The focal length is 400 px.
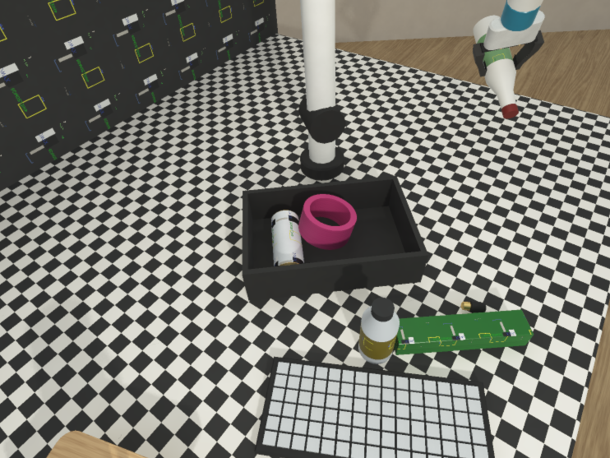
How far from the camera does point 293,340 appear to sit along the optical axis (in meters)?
0.64

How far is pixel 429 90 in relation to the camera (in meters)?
1.14

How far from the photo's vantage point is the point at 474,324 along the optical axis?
23.75 inches

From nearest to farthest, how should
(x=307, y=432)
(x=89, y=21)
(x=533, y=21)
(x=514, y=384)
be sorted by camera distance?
(x=307, y=432), (x=514, y=384), (x=533, y=21), (x=89, y=21)

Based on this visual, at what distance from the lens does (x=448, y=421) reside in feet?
1.74

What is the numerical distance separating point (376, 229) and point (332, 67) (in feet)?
1.03

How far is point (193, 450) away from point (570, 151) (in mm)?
978

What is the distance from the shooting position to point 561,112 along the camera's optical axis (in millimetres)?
1038

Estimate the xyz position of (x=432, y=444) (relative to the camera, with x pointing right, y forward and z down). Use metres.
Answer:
(0.162, 0.514, 0.274)

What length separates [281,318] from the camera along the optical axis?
0.66m

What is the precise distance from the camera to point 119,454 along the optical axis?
0.47m

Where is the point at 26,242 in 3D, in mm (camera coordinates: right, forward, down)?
(-559, 802, 28)

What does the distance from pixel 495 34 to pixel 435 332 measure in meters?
0.57

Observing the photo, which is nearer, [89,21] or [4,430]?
[4,430]

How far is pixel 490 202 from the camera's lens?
82.6 cm

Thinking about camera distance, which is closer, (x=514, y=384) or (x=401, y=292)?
(x=514, y=384)

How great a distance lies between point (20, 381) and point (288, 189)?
52.8 cm
